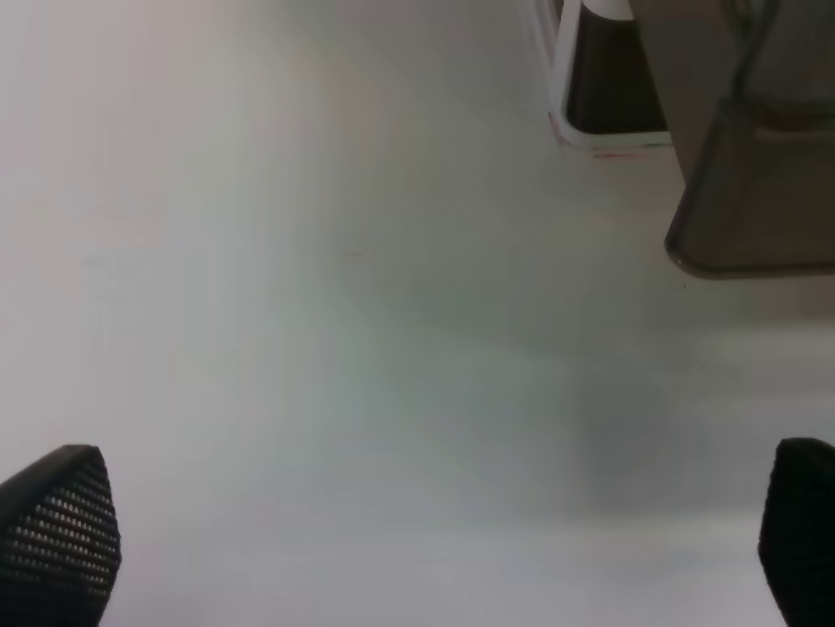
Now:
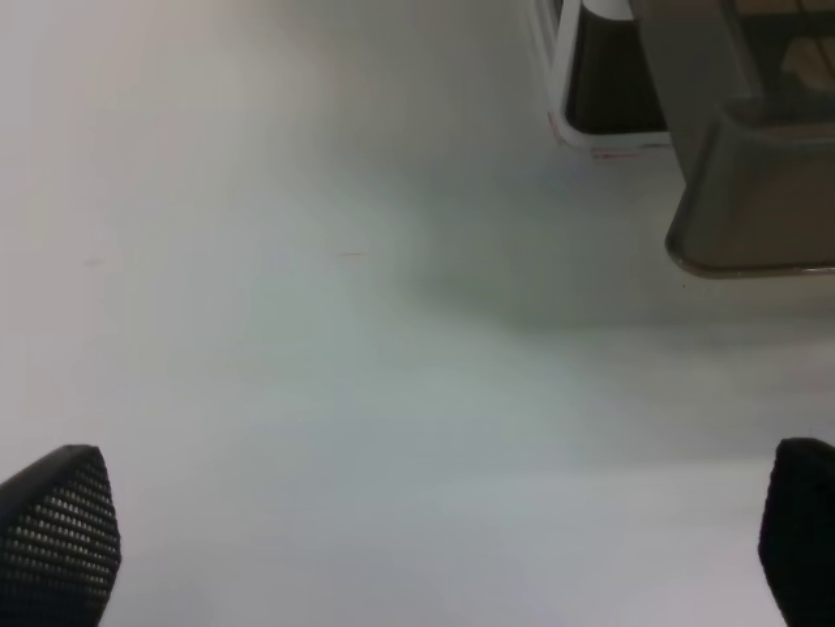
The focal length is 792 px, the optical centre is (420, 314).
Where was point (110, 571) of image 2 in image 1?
on the gripper
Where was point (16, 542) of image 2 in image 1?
on the gripper
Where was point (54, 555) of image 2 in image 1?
on the gripper
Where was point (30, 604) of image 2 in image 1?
on the gripper
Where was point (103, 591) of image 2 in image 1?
on the gripper
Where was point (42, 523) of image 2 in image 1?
on the gripper
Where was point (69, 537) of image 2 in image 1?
on the gripper
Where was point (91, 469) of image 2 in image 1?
on the gripper
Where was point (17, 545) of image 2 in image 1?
on the gripper
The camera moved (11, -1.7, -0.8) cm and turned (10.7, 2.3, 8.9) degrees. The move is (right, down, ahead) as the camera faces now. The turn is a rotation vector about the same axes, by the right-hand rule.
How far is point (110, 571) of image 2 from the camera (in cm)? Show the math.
Match in image 1: it moves with the camera, so can't triangulate
Estimated depth ≈ 12.0 cm
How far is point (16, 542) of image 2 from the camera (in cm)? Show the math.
Match in image 1: it moves with the camera, so can't triangulate
Estimated depth ≈ 9.5 cm
